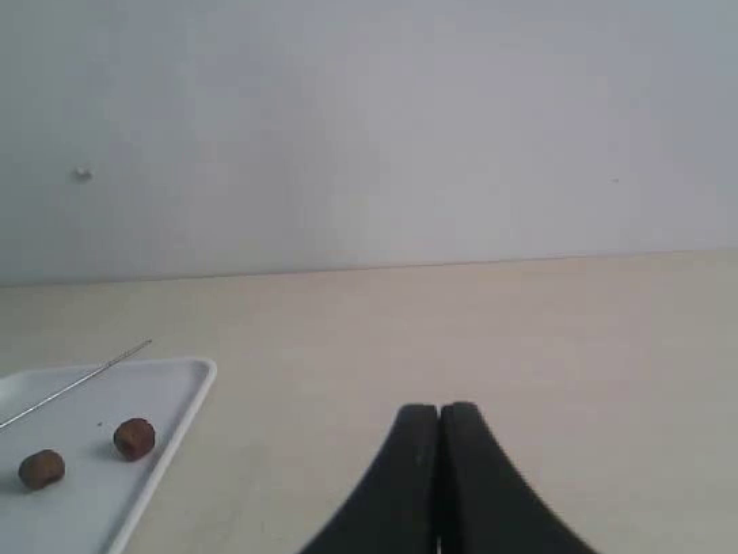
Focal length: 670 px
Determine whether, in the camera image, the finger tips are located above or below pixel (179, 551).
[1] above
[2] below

1

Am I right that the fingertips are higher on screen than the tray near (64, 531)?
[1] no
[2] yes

2

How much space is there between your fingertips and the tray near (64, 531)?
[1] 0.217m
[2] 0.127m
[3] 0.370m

3

